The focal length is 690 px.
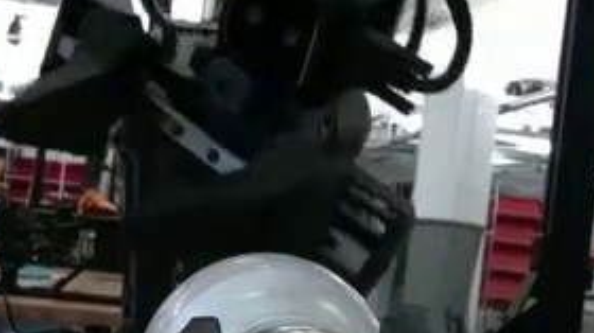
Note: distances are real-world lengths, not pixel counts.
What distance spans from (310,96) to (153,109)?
66 mm

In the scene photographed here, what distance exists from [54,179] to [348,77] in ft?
10.513

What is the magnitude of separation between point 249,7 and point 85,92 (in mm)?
72

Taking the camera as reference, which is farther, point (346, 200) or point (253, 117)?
point (253, 117)

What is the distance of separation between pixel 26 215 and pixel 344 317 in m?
2.116

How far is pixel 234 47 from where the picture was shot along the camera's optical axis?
0.932ft

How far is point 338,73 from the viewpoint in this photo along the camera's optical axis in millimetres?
278

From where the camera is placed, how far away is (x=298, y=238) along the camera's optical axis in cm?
24.9

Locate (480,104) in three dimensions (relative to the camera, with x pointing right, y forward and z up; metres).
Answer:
(0.982, 3.843, 0.325)

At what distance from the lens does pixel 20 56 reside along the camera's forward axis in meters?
4.993

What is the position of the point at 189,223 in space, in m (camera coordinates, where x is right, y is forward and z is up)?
(-0.036, 0.228, -0.019)

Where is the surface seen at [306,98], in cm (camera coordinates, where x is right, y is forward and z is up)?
(0.3, 28.2, 2.7)

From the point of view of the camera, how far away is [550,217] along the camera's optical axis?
609 millimetres

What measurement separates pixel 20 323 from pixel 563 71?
5.558 ft

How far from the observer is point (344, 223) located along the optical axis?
25.3cm

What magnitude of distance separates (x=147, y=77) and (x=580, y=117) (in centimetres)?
44.5

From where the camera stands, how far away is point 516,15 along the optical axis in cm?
442.4

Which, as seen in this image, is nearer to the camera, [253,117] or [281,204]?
[281,204]

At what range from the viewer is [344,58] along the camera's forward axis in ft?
0.902

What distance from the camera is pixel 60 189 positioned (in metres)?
3.250
